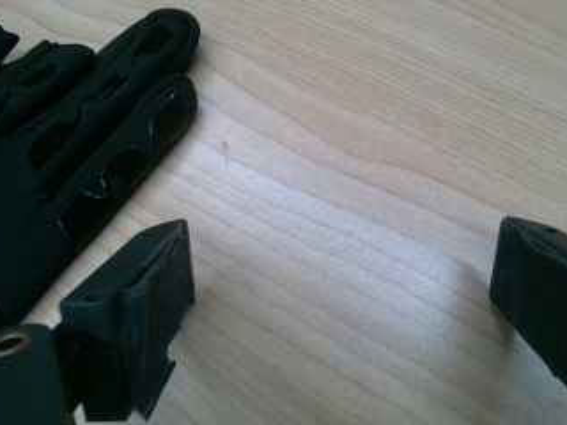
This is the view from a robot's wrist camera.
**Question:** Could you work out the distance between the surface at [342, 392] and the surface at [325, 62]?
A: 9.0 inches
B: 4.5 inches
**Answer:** B

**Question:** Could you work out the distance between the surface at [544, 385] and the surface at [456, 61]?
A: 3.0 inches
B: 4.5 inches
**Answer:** B

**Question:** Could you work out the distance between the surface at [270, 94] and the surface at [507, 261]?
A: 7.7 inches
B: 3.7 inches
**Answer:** B

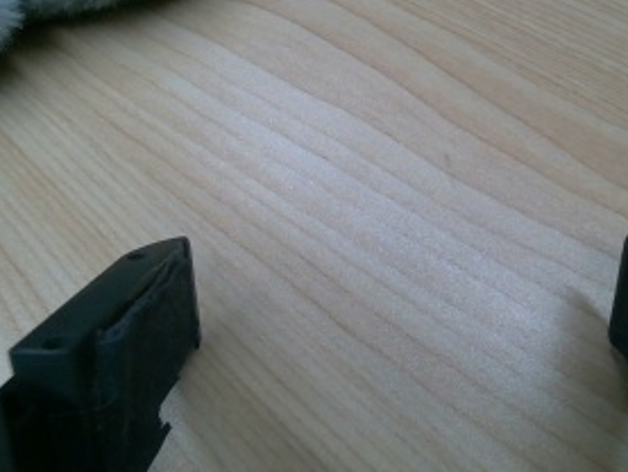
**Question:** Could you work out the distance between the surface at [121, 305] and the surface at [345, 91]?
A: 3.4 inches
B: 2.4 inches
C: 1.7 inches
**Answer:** A

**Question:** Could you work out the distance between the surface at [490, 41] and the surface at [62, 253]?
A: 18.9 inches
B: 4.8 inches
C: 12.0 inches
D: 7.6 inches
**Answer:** B

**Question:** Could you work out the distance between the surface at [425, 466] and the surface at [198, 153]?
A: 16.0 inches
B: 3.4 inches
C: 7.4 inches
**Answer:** B

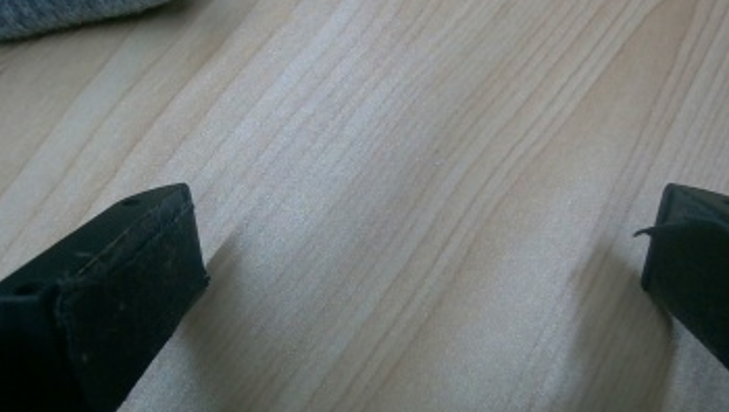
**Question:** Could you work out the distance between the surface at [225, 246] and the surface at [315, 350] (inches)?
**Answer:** 1.2 inches

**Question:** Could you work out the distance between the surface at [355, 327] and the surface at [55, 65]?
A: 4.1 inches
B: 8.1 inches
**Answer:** A

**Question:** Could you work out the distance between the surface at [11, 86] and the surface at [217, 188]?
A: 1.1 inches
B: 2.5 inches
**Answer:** B

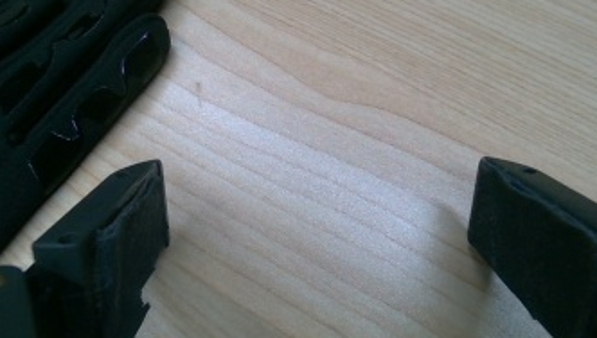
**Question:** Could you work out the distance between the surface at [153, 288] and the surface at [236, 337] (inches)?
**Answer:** 0.9 inches

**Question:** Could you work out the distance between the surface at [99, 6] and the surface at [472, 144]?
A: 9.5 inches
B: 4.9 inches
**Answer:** B

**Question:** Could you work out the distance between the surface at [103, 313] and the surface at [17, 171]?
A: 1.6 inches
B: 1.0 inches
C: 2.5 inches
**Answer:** C

